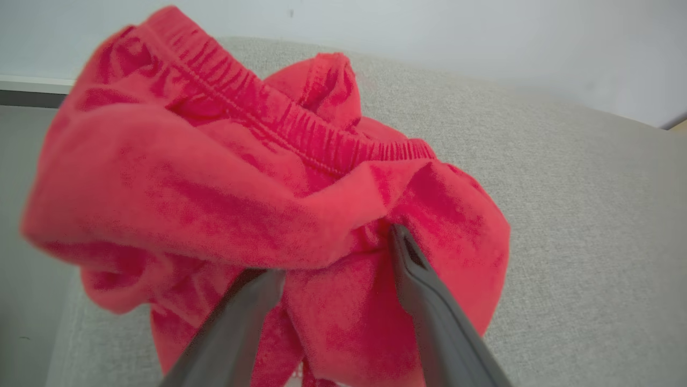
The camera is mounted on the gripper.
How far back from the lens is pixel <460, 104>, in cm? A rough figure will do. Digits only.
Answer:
20
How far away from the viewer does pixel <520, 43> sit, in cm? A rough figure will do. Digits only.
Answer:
43
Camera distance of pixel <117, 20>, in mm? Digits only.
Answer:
362
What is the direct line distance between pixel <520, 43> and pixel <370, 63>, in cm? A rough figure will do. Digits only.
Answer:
40
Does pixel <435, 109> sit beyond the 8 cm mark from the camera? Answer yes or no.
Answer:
Yes
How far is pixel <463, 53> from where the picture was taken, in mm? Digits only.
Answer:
449
